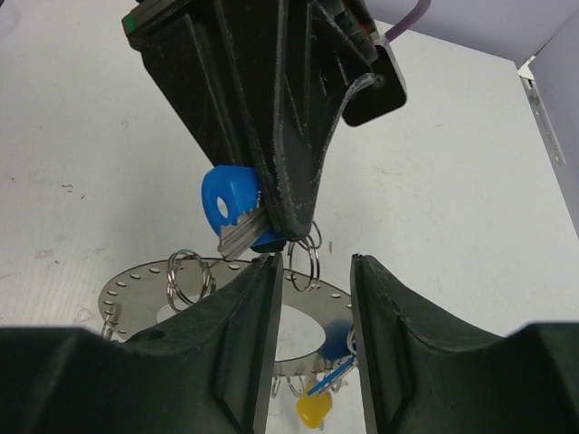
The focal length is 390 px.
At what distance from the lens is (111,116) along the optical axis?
39.1cm

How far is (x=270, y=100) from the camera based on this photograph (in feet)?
0.356

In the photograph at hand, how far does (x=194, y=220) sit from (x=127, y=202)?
5.8 cm

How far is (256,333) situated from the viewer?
107 millimetres

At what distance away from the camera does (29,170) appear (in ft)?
1.135

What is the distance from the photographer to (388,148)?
471mm

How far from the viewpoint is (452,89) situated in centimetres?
56.3

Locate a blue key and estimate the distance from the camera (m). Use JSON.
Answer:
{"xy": [226, 201], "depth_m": 0.101}

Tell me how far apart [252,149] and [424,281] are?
334 millimetres

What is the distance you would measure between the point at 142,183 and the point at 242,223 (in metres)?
0.293

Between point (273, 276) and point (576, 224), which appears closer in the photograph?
point (273, 276)

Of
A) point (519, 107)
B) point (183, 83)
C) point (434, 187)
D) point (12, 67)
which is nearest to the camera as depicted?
point (183, 83)

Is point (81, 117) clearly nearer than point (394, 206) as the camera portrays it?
Yes

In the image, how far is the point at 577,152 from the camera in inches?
22.31

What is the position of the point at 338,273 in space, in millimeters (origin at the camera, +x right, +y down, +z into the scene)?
(48, 54, 375)

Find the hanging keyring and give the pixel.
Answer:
[173,280]

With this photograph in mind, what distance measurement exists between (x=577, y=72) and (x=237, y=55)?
2.251 ft

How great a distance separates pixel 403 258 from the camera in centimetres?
40.3

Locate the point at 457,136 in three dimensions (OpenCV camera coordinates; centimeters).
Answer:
(22.9, -11.1, 51.8)
